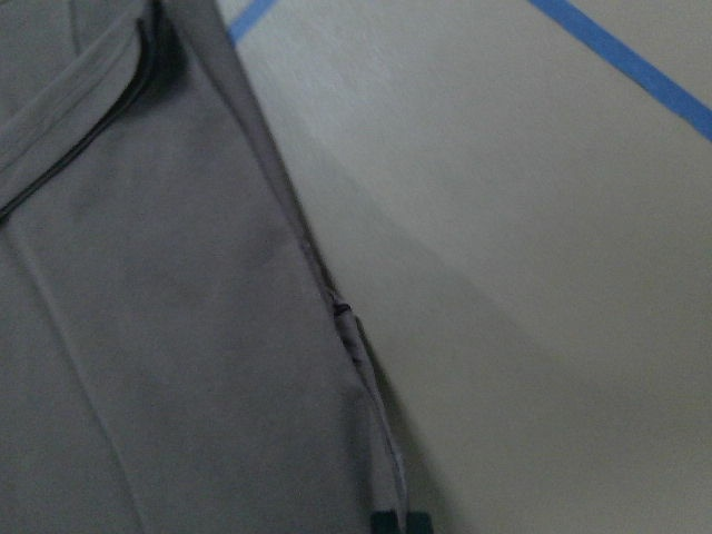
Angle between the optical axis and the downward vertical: 12 degrees
